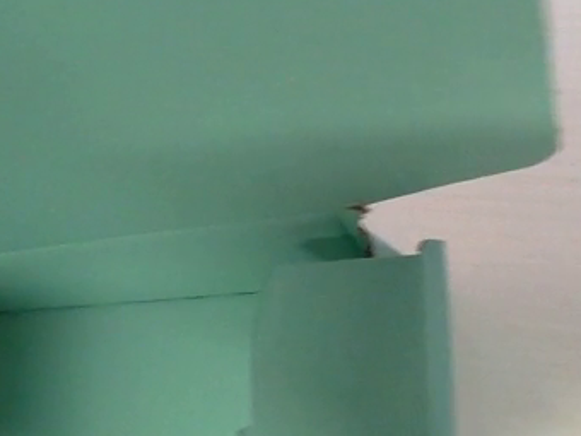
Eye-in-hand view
Query: Out of the spot at (x=4, y=354) and the spot at (x=511, y=416), which one is the farther away?
A: the spot at (x=511, y=416)
B: the spot at (x=4, y=354)
Result: B
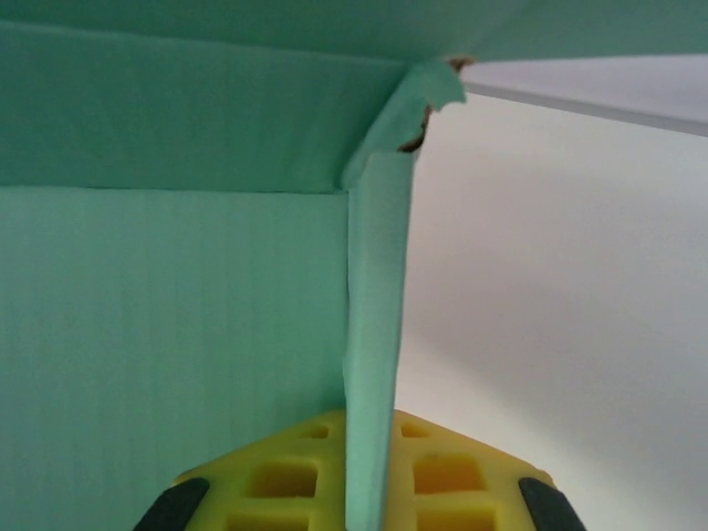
Query: Out of the spot at (x=253, y=447) and the spot at (x=219, y=426), which one is the farther away?
A: the spot at (x=253, y=447)
B: the spot at (x=219, y=426)
Result: B
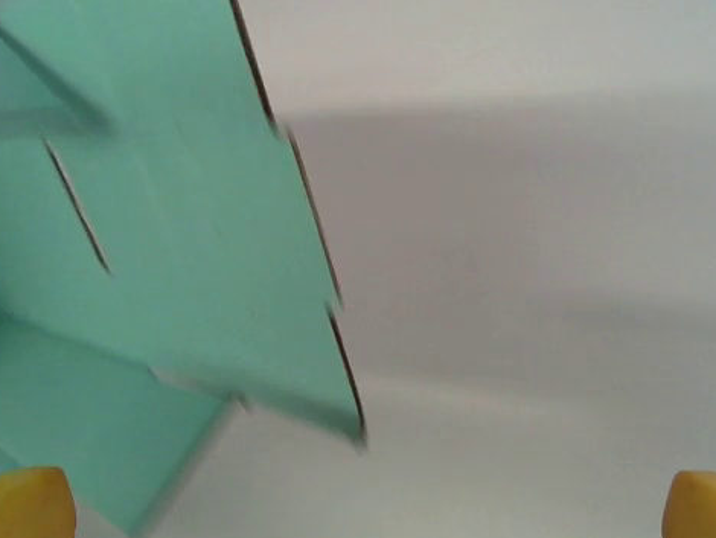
Query: Out of the spot at (x=485, y=453) and the spot at (x=497, y=11), which one is the farther away?
A: the spot at (x=485, y=453)
B: the spot at (x=497, y=11)
Result: B
